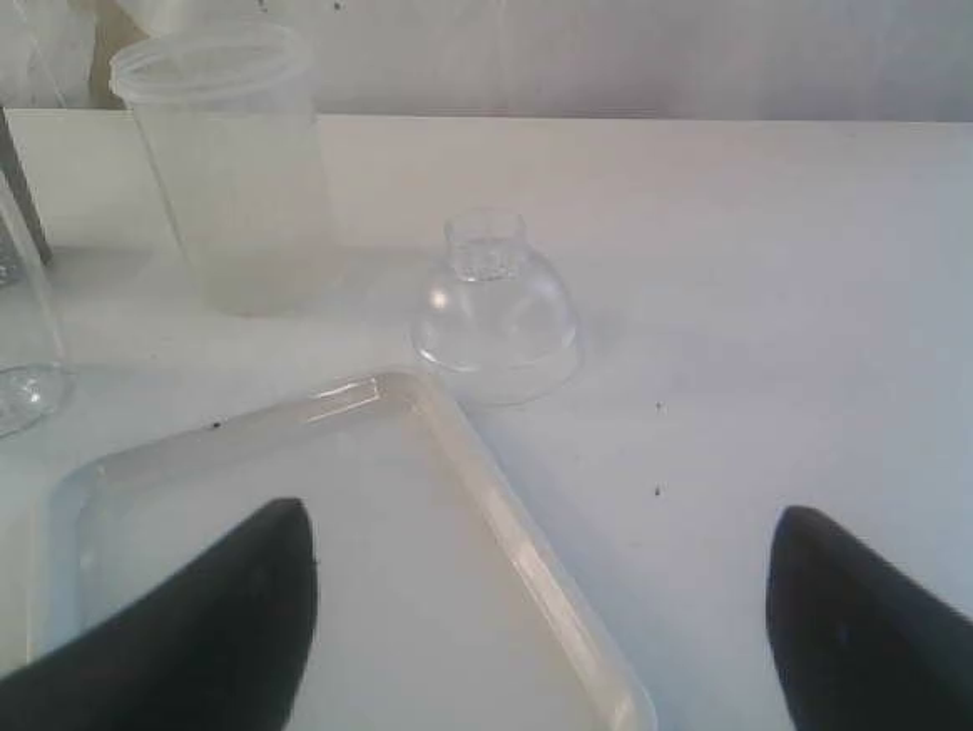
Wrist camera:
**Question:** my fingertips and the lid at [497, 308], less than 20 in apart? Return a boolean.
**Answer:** True

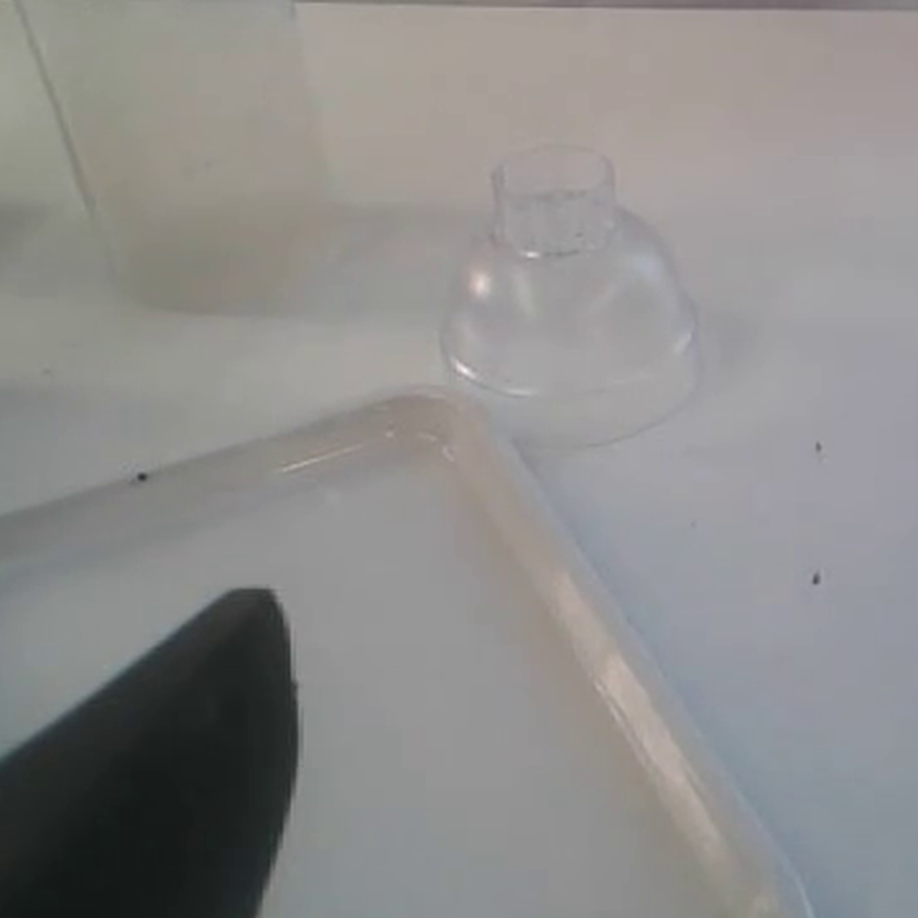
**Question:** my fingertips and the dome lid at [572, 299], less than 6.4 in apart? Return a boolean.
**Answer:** False

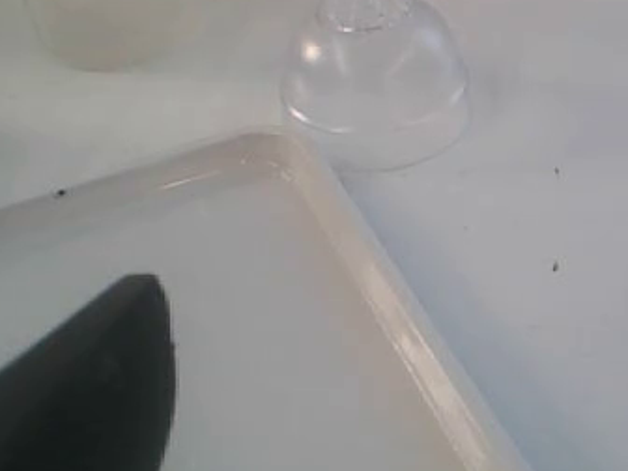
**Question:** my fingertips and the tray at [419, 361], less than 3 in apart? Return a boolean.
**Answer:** False

